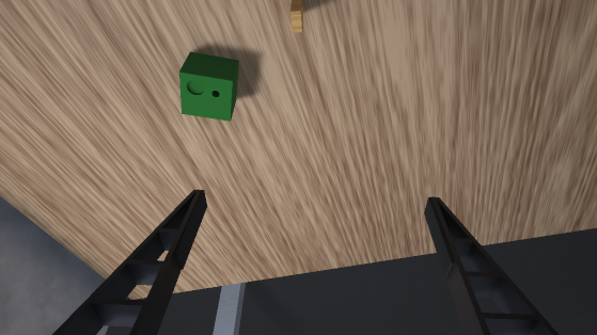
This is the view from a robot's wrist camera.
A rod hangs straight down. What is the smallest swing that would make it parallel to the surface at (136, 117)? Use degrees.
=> 90°.
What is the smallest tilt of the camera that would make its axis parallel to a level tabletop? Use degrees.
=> 48°.
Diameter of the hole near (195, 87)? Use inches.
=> 0.8 in.
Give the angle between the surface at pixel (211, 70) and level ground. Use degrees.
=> 90°.
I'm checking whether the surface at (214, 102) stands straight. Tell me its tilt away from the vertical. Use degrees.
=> 90°.
